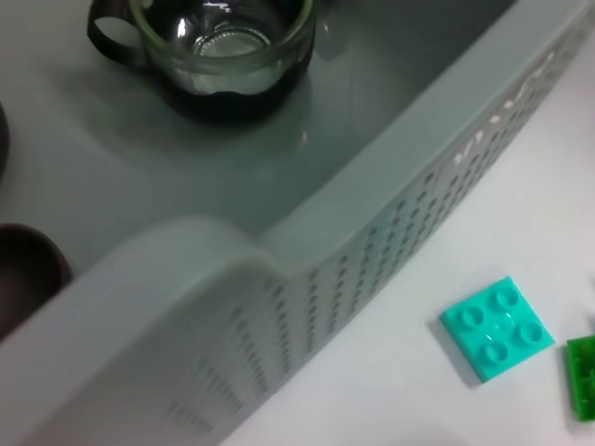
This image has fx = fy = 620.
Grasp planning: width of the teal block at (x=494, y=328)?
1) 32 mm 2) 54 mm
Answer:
1)
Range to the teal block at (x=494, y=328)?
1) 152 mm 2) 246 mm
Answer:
2)
